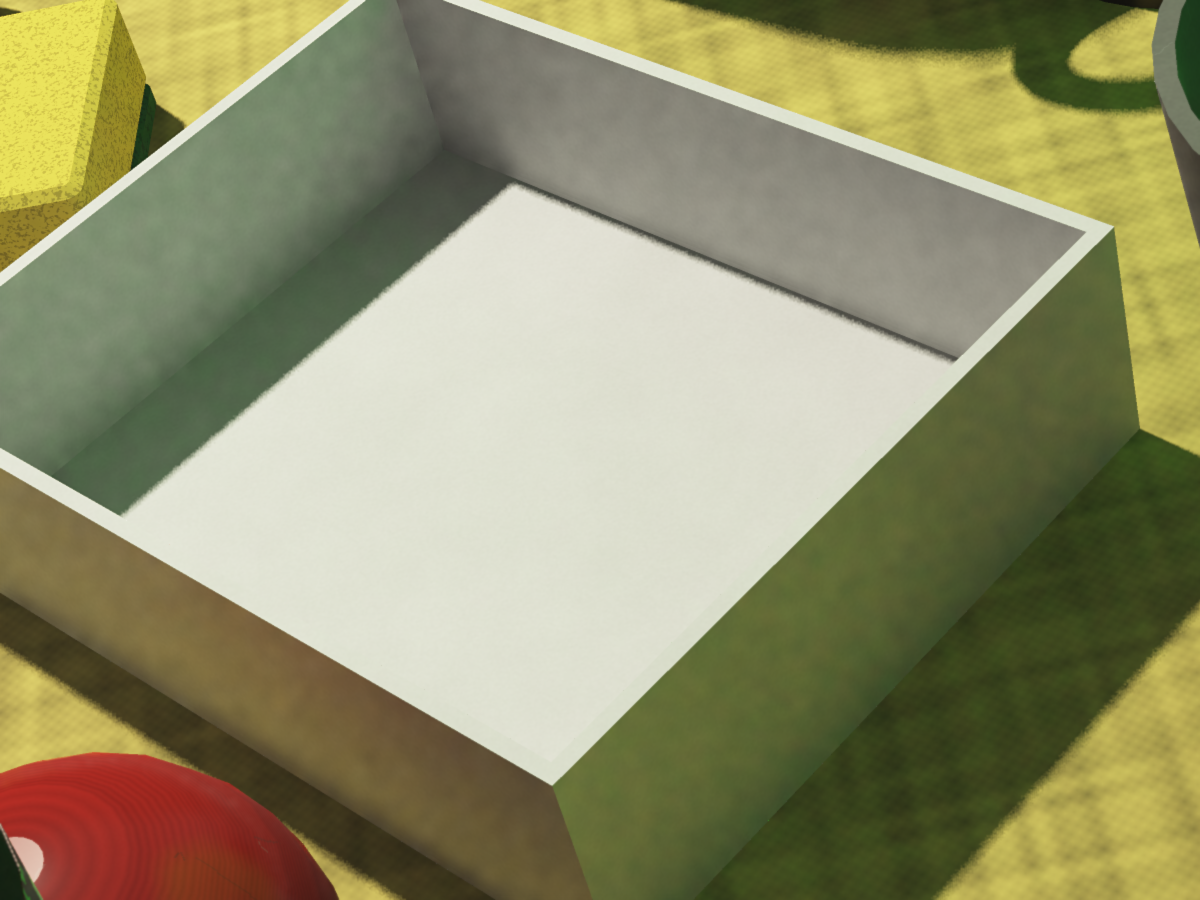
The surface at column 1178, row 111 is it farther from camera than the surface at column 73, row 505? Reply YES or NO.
NO
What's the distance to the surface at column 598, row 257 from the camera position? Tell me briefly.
Roughly 55.4 cm from the viewpoint.
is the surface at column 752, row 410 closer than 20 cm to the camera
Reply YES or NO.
NO
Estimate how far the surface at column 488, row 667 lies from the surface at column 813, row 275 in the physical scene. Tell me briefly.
Best guess: 9.9 cm.
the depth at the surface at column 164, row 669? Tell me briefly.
48.9 cm.
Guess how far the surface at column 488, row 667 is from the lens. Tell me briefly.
48.2 cm.
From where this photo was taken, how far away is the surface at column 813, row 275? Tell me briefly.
Roughly 52.6 cm from the viewpoint.
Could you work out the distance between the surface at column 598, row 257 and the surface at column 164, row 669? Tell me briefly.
Roughly 12.2 cm.
